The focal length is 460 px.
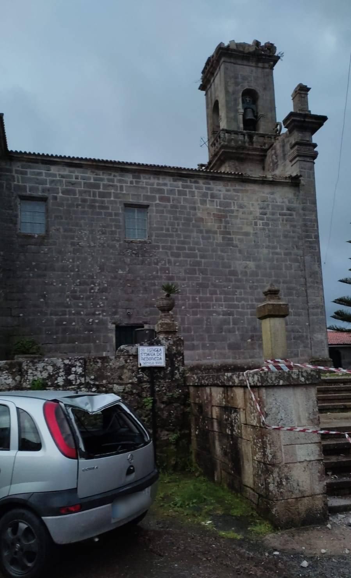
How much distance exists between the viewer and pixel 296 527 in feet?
15.2

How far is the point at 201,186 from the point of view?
48.0 ft

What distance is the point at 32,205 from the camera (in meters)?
13.0

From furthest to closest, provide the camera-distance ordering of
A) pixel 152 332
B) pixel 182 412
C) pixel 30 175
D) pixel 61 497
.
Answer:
pixel 30 175 → pixel 152 332 → pixel 182 412 → pixel 61 497

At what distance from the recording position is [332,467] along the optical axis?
6.01 meters

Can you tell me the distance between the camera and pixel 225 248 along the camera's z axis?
1457 centimetres

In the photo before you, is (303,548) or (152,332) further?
(152,332)

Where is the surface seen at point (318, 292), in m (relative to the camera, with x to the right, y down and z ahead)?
(4.72, 0.13, 15.23)

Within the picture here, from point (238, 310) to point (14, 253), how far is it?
22.3 ft

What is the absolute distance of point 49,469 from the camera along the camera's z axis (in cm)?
358

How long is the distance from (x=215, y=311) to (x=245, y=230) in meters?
2.91

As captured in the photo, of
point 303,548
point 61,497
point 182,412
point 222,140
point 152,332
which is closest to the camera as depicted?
point 61,497

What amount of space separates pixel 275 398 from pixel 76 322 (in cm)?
861

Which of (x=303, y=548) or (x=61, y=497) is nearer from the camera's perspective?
(x=61, y=497)

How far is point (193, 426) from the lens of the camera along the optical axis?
7.04m

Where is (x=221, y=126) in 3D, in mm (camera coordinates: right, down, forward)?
(1998, -7122, 20203)

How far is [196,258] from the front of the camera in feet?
46.7

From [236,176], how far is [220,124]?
6.57 m

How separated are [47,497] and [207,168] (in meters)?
19.3

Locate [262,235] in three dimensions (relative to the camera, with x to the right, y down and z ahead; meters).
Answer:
(2.84, -1.75, 15.07)

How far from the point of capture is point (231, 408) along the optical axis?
18.7 feet

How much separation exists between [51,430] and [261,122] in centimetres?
1928

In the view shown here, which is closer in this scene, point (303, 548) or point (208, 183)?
point (303, 548)
